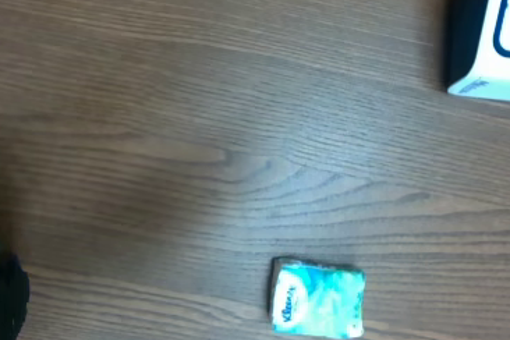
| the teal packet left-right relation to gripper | right |
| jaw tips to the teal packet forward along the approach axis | 0.195 meters |
